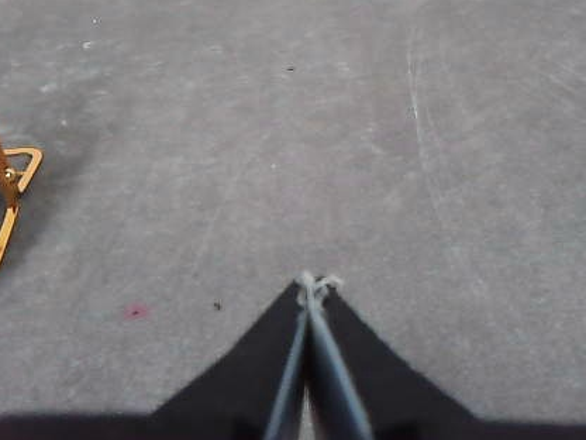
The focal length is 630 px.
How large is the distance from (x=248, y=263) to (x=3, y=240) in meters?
0.129

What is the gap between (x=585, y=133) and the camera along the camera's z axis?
1.256 feet

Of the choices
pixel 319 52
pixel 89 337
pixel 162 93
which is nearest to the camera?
pixel 89 337

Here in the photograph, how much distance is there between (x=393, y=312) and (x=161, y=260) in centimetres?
11.8

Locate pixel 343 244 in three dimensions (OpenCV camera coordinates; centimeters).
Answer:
(2.5, 1.2, 32.0)

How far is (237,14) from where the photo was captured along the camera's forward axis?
0.583 m

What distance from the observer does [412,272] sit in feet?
0.986

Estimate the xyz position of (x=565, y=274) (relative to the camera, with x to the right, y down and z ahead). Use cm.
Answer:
(12.6, 2.5, 29.3)

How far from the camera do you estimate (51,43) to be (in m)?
0.552

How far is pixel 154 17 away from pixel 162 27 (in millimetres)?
29

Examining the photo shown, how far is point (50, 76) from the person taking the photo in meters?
0.499

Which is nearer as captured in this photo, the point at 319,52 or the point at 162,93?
the point at 162,93

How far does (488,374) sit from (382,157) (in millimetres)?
161

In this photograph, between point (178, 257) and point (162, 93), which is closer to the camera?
point (178, 257)

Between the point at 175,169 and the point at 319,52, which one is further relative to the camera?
the point at 319,52

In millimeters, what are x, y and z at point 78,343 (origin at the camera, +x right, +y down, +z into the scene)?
(-92, 53, 282)

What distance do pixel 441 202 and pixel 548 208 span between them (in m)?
0.055

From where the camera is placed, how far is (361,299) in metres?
0.290

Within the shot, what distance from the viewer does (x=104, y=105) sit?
456mm

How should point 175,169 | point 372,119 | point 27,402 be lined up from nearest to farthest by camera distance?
point 27,402
point 175,169
point 372,119

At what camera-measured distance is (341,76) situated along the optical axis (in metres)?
0.467

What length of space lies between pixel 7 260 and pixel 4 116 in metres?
0.165

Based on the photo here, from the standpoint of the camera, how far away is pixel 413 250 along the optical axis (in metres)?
0.313
